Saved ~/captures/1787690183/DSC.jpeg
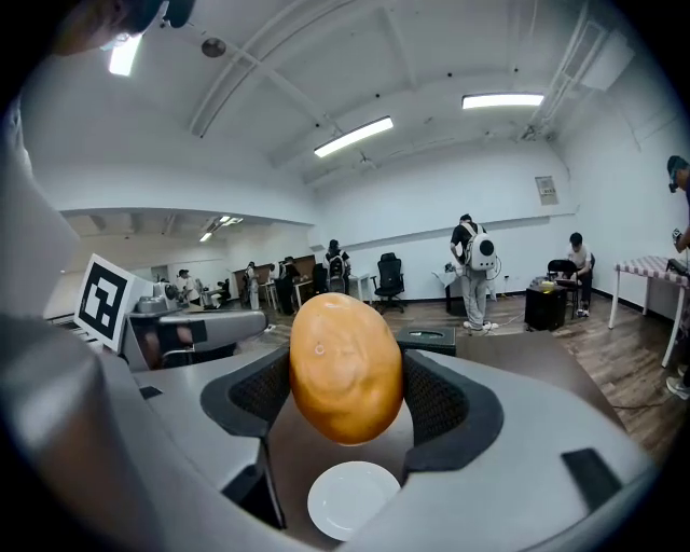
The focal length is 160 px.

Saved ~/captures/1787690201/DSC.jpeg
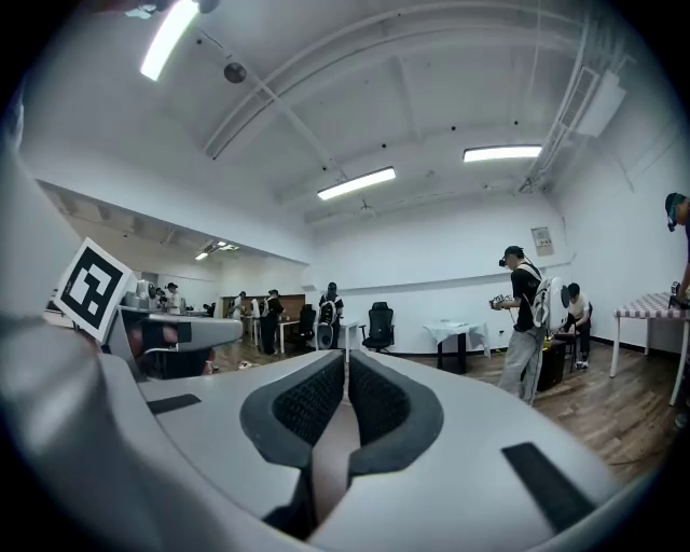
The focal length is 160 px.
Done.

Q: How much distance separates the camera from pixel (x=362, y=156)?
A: 2.56m.
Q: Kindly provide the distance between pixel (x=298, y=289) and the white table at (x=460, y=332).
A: 4.24m.
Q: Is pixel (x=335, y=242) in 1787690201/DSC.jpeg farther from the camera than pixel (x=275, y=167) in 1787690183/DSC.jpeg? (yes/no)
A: Yes.
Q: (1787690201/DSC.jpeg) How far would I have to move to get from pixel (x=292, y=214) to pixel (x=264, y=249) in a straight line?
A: 1.33m.
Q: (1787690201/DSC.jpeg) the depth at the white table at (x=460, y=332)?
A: 1.92m.
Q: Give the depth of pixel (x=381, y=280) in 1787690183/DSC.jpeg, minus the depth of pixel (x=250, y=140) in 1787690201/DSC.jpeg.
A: 1.57m.
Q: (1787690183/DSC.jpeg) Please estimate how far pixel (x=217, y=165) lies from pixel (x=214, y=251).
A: 6.20m.
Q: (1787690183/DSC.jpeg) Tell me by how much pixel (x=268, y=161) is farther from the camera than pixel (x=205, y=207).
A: 1.02m.
